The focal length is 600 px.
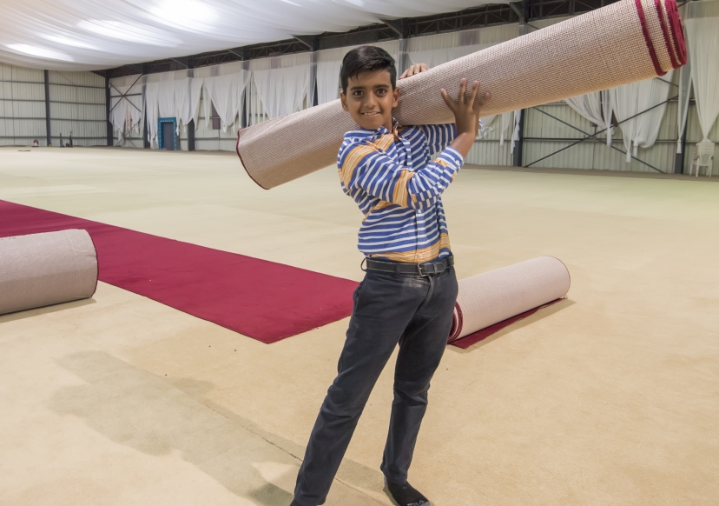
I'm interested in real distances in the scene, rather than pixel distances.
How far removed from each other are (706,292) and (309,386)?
334 cm

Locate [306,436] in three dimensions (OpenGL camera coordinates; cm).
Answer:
(-22, -72, -242)

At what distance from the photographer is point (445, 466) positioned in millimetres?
2254

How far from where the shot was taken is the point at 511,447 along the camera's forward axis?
2.41 meters

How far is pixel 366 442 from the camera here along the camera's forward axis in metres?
2.41

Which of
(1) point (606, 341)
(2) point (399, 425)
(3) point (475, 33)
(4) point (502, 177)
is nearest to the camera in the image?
(2) point (399, 425)

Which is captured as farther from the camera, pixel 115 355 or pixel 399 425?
pixel 115 355

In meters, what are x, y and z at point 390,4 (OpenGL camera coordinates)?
(0.87, 7.07, -16.57)

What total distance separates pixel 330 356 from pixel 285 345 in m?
0.29

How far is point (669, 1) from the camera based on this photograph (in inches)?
57.6

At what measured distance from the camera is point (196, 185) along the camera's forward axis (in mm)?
11619

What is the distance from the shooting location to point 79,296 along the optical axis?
12.7ft

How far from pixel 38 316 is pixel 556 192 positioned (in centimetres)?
975

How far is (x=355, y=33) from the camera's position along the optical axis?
2337 cm

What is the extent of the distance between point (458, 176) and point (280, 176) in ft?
41.5

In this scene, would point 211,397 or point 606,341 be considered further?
point 606,341

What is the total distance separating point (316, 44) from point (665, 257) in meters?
20.5

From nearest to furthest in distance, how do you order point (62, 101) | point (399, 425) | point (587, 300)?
point (399, 425), point (587, 300), point (62, 101)

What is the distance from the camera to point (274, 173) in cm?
217

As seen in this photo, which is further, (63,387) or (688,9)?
(688,9)

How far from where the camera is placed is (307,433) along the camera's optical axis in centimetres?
244

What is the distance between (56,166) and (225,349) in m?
15.6

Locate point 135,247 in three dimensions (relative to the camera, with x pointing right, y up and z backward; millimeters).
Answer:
(-2156, 55, -5583)
